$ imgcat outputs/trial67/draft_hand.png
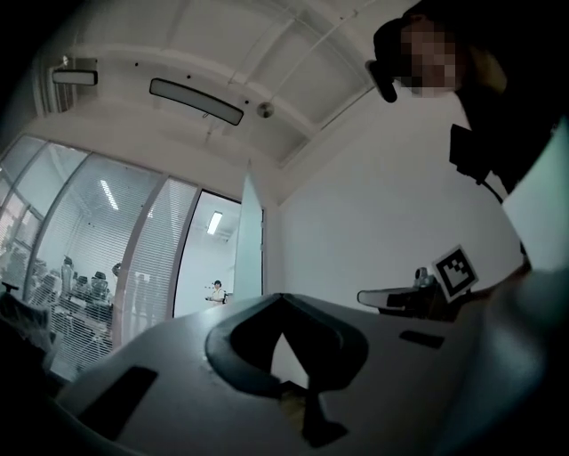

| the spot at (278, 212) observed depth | 2.1 metres |
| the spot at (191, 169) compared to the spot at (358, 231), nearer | the spot at (358, 231) |
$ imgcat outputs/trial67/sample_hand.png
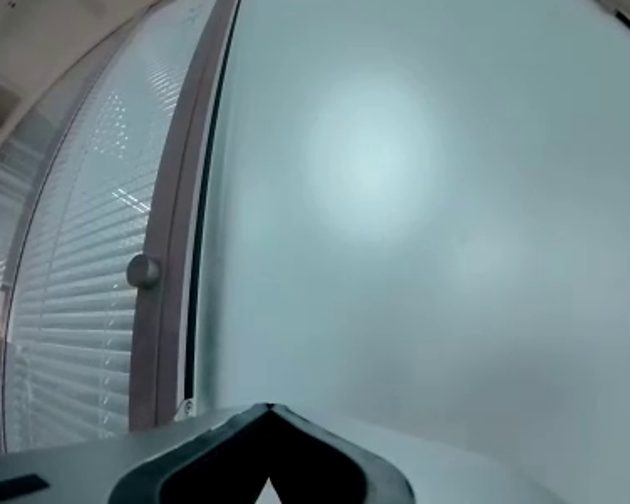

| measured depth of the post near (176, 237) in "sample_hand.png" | 0.2 metres |
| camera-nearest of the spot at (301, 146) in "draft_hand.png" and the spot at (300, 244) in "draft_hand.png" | the spot at (300, 244) in "draft_hand.png" |
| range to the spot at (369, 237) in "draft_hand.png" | 0.9 metres |
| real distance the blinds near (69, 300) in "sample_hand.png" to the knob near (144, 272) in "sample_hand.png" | 0.2 metres |
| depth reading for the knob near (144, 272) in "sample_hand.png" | 0.2 metres |
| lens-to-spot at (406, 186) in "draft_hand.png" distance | 0.7 metres |
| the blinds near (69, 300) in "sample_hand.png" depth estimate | 0.2 metres |
